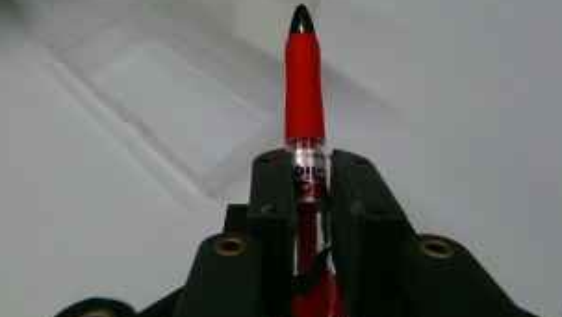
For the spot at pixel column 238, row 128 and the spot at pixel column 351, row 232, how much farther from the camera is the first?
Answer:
Approximately 18.4 cm
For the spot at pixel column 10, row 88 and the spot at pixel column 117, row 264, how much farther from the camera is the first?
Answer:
Approximately 10.1 cm
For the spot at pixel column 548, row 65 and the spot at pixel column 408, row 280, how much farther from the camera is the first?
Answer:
Approximately 20.0 cm
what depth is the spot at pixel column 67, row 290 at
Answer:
Approximately 20.5 cm
